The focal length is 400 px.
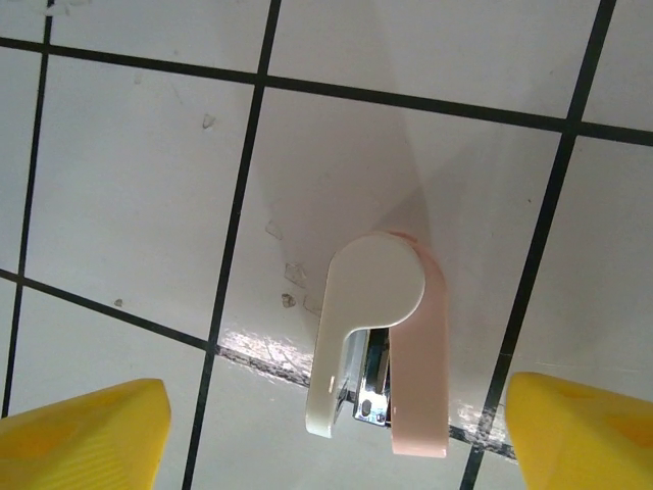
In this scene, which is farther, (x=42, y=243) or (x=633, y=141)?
(x=42, y=243)

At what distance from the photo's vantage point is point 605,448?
0.06 m

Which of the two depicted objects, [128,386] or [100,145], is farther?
[100,145]

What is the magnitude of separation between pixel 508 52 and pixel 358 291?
0.273ft

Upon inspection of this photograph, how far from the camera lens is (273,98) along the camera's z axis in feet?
0.46

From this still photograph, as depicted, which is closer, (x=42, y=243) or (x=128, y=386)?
(x=128, y=386)

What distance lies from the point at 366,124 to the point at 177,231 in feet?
0.27

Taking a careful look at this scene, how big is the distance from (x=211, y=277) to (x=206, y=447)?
68mm

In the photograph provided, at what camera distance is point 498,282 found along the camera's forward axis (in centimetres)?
12.4

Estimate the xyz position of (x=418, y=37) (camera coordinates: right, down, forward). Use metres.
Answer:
(0.029, -0.066, 0.125)

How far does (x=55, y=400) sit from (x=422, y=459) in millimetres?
160

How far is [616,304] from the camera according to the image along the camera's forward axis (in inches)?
4.53

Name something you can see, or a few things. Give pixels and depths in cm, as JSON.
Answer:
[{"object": "tiled table", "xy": [121, 184], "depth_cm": 16.0}, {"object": "stapler", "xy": [382, 347], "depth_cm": 12.0}]

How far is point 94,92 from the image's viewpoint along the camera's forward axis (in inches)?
6.31

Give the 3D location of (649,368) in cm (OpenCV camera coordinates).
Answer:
(9.2, 3.4, 11.4)

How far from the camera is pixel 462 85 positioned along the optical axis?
0.401ft

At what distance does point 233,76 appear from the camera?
0.14 metres

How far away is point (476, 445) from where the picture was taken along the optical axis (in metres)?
0.13
